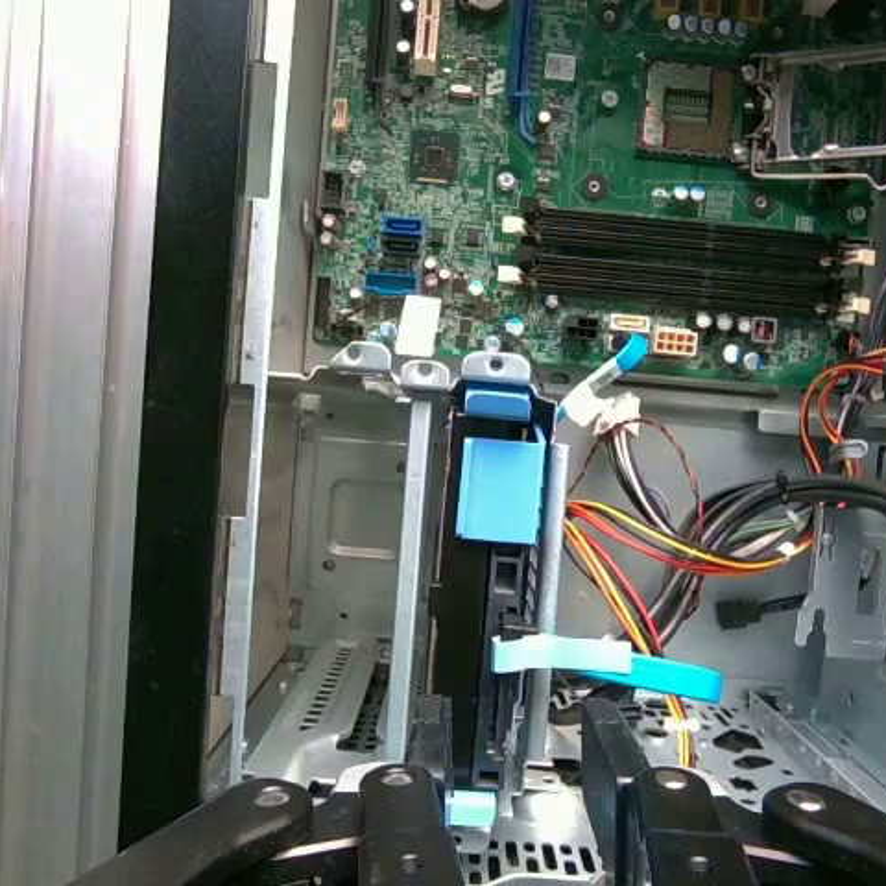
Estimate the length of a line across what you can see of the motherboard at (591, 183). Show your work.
True span ≈ 24.1 cm
Edges: (322, 171), (871, 196)
Apparent span = √((871 − 322)² + (196 − 171)²) = 550 px
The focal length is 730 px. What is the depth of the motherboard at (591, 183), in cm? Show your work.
Depth = focal length × true span / apparent span = 730 × 24.1 / 550 = 32.0 cm
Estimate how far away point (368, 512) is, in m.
0.34
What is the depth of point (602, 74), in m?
0.32
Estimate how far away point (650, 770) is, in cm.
11.6
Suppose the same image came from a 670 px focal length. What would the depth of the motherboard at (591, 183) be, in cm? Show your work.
Depth = focal length × true span / apparent span = 670 × 24.1 / 550 = 29.4 cm
